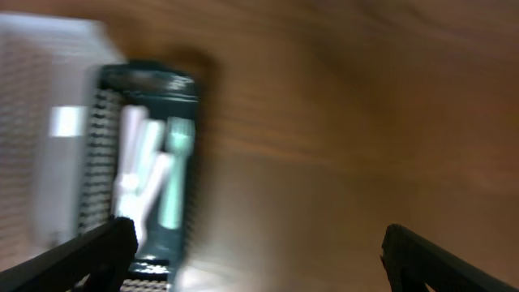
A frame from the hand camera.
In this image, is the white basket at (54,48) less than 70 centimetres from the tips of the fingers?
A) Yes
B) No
A)
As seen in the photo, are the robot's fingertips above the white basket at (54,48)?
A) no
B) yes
A)
